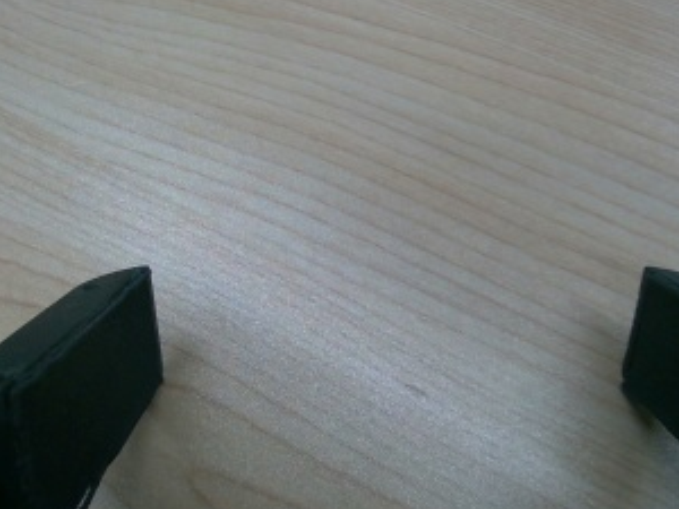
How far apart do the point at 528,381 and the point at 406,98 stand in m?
0.077

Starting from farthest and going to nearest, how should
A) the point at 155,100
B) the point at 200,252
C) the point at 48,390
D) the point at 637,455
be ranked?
the point at 155,100 → the point at 200,252 → the point at 637,455 → the point at 48,390

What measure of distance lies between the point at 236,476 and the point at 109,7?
138mm

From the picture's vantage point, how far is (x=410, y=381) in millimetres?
97

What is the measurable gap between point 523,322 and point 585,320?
0.013 meters

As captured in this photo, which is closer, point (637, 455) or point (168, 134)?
point (637, 455)

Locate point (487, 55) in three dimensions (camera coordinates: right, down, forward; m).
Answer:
(0.041, -0.056, 0.136)

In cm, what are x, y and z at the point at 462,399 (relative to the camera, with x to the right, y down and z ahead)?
(2.4, 2.8, 9.5)

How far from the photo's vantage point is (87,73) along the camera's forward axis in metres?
0.136

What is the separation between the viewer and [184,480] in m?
0.090

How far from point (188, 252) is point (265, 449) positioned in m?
0.046

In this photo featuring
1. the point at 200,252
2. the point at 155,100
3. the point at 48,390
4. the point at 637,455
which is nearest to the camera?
the point at 48,390

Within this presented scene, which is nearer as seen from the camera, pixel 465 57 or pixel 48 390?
pixel 48 390

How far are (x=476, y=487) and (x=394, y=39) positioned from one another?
11.6 centimetres

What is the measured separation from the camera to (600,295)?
104 mm

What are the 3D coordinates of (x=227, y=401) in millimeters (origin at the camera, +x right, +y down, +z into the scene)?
(-22, 29, 96)

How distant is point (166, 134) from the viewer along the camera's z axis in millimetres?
126

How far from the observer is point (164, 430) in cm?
9.4

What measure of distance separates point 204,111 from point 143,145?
1.8 cm

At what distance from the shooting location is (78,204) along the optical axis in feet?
0.384

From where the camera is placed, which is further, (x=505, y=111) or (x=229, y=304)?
(x=505, y=111)

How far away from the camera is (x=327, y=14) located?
0.144m

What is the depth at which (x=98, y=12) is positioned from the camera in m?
0.147
